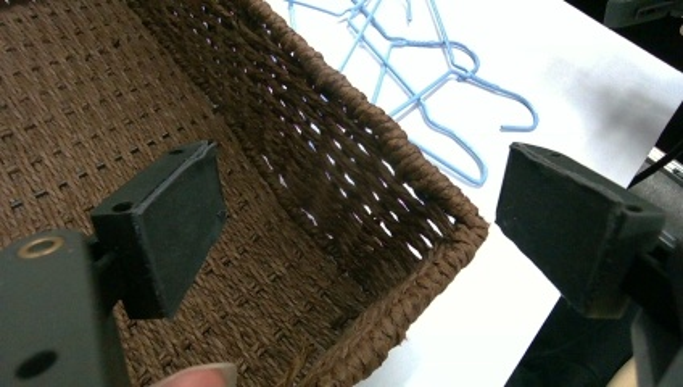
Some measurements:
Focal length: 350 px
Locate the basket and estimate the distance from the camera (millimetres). (339,170), 170 millimeters
